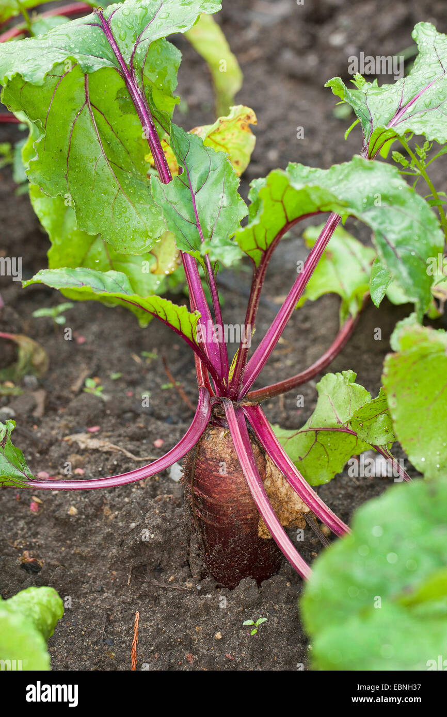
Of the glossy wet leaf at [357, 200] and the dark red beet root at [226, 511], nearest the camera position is the glossy wet leaf.
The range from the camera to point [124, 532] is 57.6 centimeters.
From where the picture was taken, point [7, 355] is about 74.8 centimeters away.
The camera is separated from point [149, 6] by 53.2 centimeters.
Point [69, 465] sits 63.6 centimeters from the camera.
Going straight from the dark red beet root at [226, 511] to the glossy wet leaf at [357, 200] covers 21.5 centimeters.
